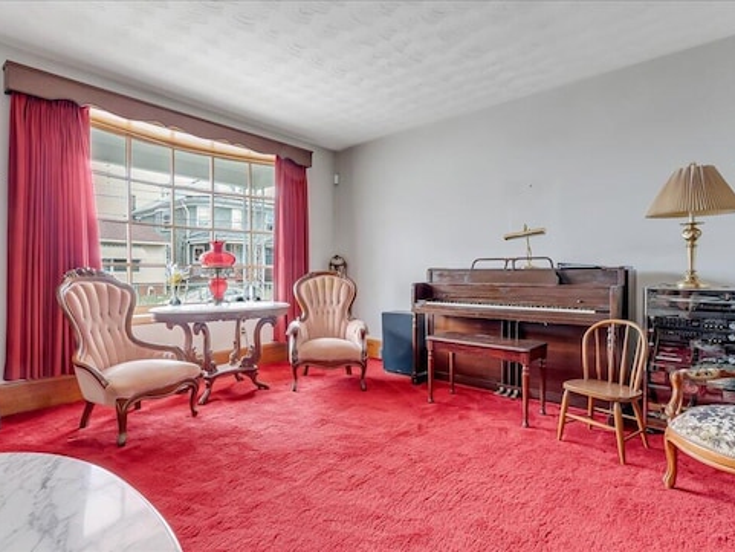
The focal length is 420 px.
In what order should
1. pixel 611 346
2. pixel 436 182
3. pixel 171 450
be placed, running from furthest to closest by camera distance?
pixel 436 182 → pixel 611 346 → pixel 171 450

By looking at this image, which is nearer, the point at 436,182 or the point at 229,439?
the point at 229,439

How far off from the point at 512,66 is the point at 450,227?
1.60m

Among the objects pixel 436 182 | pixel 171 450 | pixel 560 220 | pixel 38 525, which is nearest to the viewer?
pixel 38 525

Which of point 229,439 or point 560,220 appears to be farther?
point 560,220

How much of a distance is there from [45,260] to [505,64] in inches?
151

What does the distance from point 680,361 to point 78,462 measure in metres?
3.30

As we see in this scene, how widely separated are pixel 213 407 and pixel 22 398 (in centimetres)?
138

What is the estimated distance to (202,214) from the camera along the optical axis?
14.1ft

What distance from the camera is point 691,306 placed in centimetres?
280

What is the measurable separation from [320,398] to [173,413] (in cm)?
112

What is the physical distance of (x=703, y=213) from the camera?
2704 mm

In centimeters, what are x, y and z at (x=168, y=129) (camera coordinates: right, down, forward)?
(-190, -139, 384)

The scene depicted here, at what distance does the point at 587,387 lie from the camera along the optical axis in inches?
100

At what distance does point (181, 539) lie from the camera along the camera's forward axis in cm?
156

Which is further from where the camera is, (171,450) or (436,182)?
(436,182)

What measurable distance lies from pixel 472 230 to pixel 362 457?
8.82 ft

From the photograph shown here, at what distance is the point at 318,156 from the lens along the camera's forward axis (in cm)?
532

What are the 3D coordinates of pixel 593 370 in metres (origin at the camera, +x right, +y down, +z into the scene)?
(1.69, 0.72, 3.32)

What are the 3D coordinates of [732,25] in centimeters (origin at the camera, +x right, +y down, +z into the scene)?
(239, -165, 295)

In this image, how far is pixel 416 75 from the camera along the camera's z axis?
3.47 metres

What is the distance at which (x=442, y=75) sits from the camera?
349cm

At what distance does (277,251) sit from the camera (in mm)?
4771
